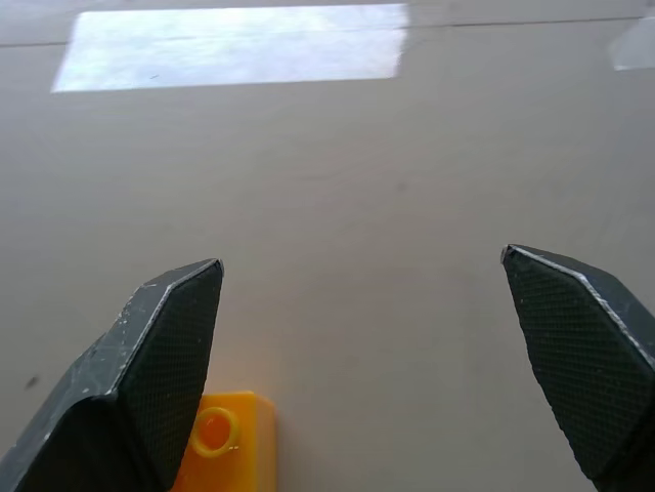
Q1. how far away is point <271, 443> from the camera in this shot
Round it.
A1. 4 inches.

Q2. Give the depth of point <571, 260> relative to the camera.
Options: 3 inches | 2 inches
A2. 3 inches

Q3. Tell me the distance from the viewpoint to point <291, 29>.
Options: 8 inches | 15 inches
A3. 8 inches

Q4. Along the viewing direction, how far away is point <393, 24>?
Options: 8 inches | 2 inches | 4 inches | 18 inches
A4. 8 inches

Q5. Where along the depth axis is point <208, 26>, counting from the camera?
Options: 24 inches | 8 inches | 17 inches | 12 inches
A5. 8 inches

